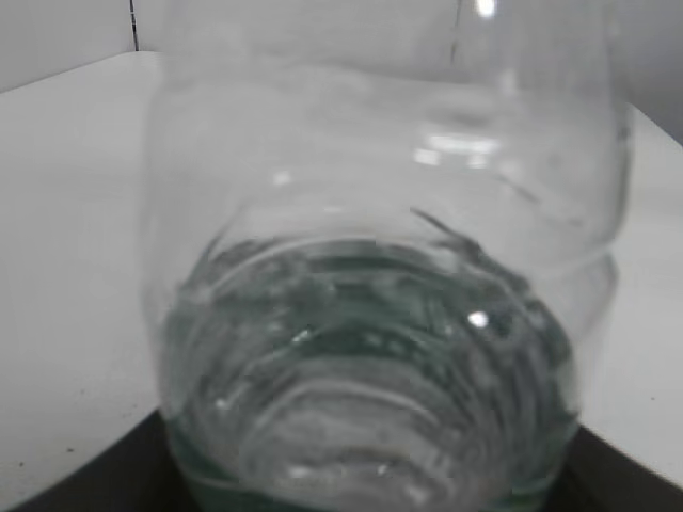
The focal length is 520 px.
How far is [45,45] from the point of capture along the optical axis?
48.4cm

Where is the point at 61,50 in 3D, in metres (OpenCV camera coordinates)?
(-0.267, -0.179, 0.505)

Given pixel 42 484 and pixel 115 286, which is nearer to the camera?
pixel 42 484

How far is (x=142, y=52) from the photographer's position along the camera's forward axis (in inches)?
23.89

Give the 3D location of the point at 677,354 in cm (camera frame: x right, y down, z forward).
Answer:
(13.7, 4.7, 21.7)

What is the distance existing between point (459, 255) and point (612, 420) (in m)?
0.109

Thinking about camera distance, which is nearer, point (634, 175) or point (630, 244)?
point (630, 244)

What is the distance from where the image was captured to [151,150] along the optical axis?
1.205ft

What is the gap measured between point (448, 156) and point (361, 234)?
14.4cm

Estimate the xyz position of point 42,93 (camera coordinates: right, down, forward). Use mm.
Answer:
(-257, -125, 455)

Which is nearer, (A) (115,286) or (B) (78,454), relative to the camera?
(B) (78,454)

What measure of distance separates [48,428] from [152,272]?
0.089 meters

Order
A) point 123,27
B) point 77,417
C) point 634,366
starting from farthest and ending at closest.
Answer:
1. point 123,27
2. point 634,366
3. point 77,417

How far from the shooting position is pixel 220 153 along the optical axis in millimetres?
368

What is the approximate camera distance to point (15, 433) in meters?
0.163

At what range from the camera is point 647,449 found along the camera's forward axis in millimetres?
174

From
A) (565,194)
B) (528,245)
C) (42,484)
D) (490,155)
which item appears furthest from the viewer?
(490,155)

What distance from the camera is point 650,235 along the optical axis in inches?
12.05

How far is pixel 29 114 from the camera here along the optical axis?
1.336 ft

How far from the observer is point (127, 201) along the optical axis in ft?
0.985

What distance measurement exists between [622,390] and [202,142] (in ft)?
0.993

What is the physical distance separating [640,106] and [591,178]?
251 mm

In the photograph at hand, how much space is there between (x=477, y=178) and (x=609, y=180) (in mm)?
96
